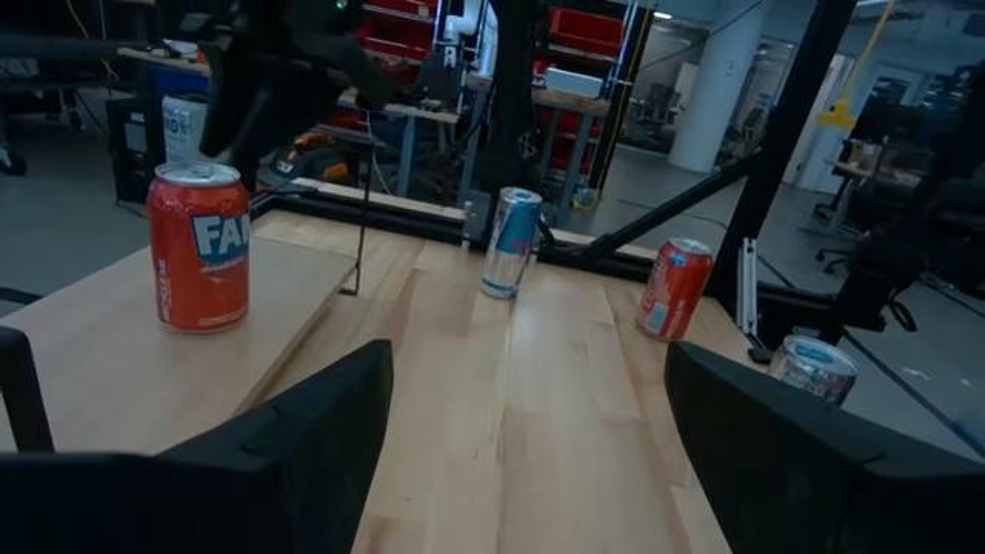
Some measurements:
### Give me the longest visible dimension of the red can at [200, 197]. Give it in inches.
roughly 5.0 in

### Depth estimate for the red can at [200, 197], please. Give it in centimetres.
roughly 34.4 cm

